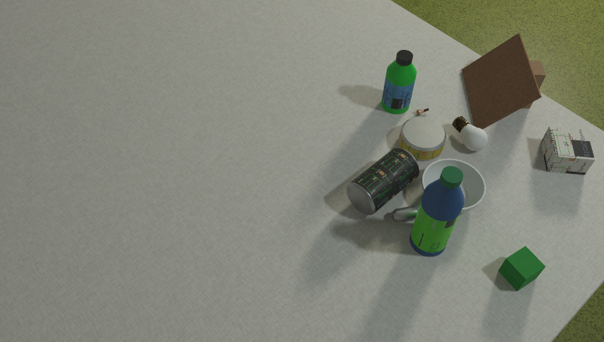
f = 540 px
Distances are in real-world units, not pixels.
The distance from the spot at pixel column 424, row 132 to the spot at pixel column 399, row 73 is 11.8 centimetres.
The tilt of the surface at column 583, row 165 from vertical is 0 degrees.
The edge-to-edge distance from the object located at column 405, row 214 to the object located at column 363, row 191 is 1.7 centimetres.
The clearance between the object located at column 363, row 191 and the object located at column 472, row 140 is 12.4 centimetres.
